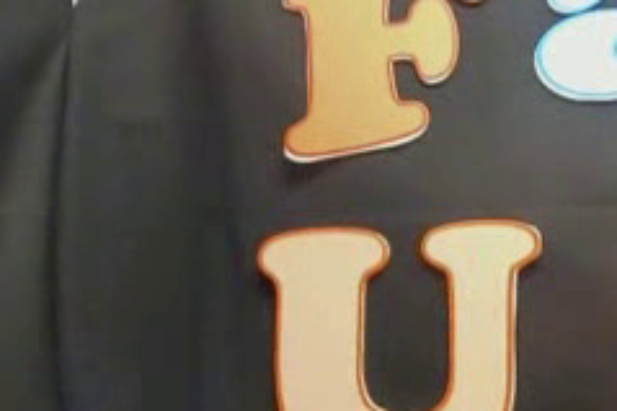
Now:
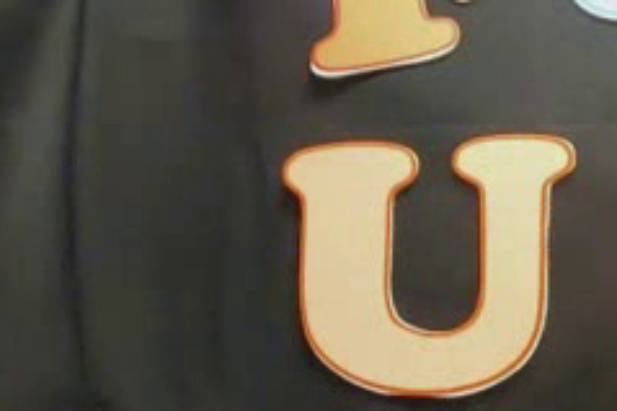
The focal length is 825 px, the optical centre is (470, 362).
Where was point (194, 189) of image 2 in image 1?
[174, 272]
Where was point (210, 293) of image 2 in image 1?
[190, 371]
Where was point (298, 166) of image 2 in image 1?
[272, 252]
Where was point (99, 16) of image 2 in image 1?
[80, 96]
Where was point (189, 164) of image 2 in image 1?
[169, 246]
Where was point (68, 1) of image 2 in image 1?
[50, 80]
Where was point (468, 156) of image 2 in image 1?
[436, 242]
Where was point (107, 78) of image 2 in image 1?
[88, 158]
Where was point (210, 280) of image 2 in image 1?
[190, 358]
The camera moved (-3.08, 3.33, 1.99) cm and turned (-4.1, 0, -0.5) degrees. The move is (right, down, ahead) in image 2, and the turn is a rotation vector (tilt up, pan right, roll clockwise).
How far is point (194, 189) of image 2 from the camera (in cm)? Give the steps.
In image 1: (174, 272)
Lens distortion: too large to triangulate
Estimated depth ≈ 91.0 cm
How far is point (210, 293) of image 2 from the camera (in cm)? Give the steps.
In image 1: (190, 371)
Lens distortion: too large to triangulate
Estimated depth ≈ 91.4 cm
